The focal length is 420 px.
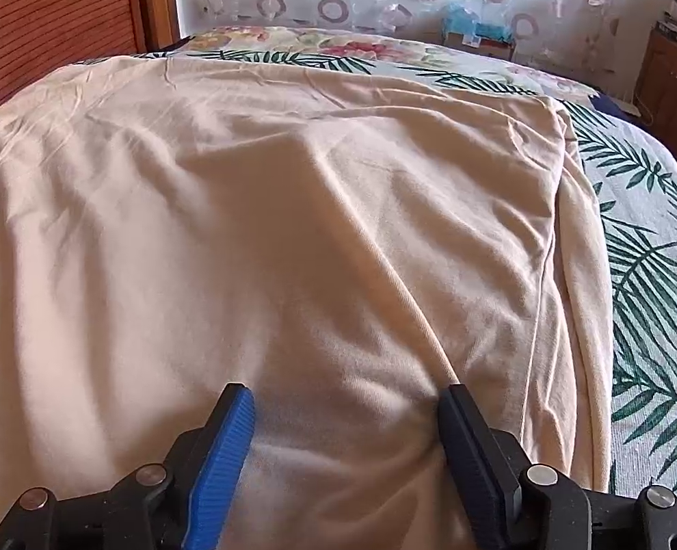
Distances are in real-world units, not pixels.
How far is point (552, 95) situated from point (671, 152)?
30.21 inches

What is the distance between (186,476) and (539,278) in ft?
0.427

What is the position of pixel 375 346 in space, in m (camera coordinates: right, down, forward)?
(0.011, 0.021, 0.124)

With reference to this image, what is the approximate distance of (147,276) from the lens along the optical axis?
0.155m

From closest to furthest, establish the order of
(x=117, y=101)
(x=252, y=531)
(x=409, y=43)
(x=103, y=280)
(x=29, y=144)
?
(x=252, y=531), (x=103, y=280), (x=29, y=144), (x=117, y=101), (x=409, y=43)

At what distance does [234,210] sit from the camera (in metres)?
0.177

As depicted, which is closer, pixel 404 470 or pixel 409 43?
pixel 404 470

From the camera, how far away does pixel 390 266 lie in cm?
14.0

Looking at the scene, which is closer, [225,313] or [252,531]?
[252,531]

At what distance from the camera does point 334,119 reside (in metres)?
0.218

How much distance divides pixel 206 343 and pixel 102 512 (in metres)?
0.074

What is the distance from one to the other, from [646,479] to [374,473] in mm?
96

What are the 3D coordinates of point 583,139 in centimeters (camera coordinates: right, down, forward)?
(17.5, -9.8, 25.6)

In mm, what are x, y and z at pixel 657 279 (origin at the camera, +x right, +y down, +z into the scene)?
(158, 1, 166)

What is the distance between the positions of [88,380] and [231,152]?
0.129m

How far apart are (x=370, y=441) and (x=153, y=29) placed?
4.941 ft

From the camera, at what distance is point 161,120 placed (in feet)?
0.813

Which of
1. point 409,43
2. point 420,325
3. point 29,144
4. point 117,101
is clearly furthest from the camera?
point 409,43

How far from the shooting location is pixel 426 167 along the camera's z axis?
0.611 feet

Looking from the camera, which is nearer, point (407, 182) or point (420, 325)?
point (420, 325)

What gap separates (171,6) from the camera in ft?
5.843

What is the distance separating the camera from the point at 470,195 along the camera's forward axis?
0.174 m

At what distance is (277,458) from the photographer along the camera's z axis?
10.9 centimetres
